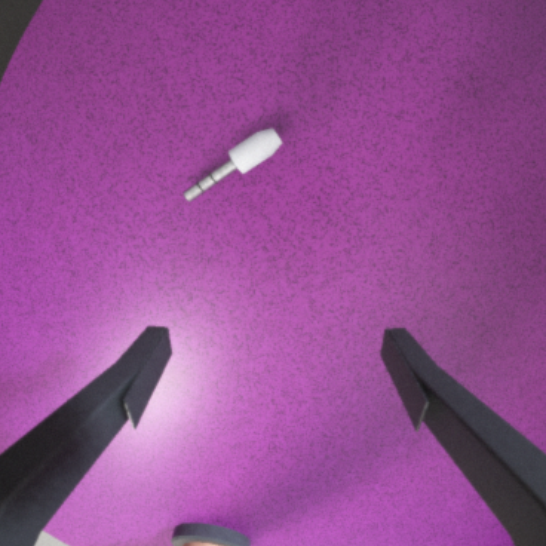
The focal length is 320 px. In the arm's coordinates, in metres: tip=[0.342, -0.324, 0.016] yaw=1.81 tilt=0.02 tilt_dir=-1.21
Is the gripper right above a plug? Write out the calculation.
Plug: at (239, 160)
Going straight down, the gripper lands at: (279, 266)
Gap right in the picture: about -0.018 m
Gap up in the picture: about 0.054 m
Picture right, in the arm's axes = (cos(yaw), sin(yaw)) = (cos(1.81), sin(1.81)) = (-0.237, 0.972)
Picture up, in the arm's axes = (-sin(yaw), cos(yaw)) = (-0.972, -0.237)
Move = gap right * picture right + gap up * picture up = -0.018 * (-0.237, 0.972) + 0.054 * (-0.972, -0.237) = (-0.048, -0.030) m
New position = tip + move = (0.342, -0.324) + (-0.048, -0.030) = (0.294, -0.354) m
Distance to move = sqrt((-0.048)^2 + (-0.030)^2) = 0.057 m
Lined up (within 0.02 m)? 0.057 >= 0.02, so no
